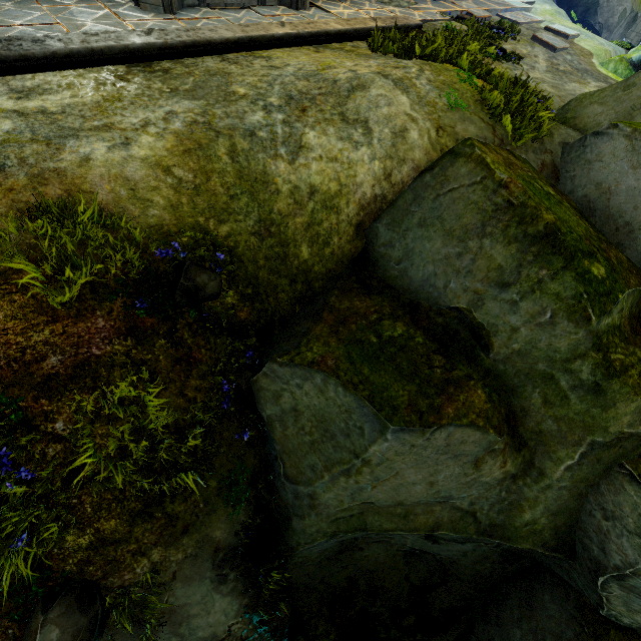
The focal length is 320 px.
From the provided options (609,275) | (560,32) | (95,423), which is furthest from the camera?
(560,32)

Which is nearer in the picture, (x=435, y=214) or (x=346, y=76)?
(x=435, y=214)

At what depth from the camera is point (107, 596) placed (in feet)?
11.0

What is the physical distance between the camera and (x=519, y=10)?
1329 cm

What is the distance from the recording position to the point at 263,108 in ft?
17.4

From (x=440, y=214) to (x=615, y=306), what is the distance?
2.32m

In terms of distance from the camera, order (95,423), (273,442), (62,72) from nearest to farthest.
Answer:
(95,423)
(273,442)
(62,72)

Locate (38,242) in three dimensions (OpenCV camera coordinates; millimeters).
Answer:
(-2842, -782, 3230)

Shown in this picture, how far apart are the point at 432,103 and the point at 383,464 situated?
6129mm

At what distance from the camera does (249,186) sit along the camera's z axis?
193 inches

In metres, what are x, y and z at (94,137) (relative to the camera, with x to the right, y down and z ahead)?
(-3.04, -2.46, 4.32)

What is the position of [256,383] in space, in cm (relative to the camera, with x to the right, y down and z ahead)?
(-89, 87, 448)

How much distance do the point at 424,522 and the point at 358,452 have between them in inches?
71.0

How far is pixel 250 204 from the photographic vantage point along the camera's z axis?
16.0ft

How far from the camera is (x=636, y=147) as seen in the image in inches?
194

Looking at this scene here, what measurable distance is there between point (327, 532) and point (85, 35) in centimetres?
908

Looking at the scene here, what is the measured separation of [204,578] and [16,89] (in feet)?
24.3

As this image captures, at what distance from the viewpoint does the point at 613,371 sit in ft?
12.2

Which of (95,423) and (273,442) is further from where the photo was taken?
(273,442)

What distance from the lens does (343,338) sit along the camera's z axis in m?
4.37

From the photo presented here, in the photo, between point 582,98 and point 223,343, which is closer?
point 223,343

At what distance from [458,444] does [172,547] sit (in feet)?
12.1

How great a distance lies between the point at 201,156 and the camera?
183 inches
